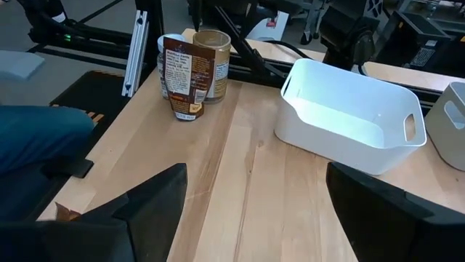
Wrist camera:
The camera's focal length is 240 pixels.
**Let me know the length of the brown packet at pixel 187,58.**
5 in.

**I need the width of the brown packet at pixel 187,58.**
3 in.

